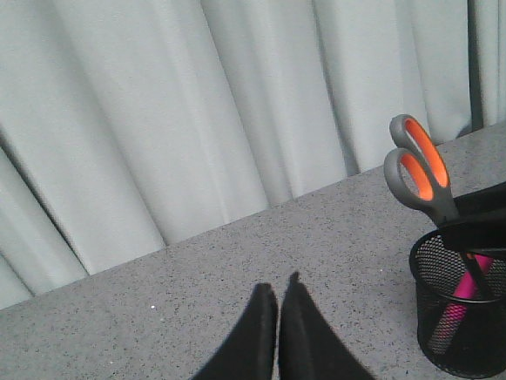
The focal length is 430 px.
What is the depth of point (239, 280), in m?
0.520
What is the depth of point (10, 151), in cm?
48.0
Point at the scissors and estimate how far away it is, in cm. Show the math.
Position in the image: (416, 154)
Endpoints: (390, 123), (441, 224)
Size in pixels = √((441 - 390)² + (224 - 123)²) = 113 px
True size ≈ 8.0 cm
Distance from the camera = focal length · true size / size in pixels = 430 · 8.0 / 113 = 30.4 cm
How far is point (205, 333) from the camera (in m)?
0.461
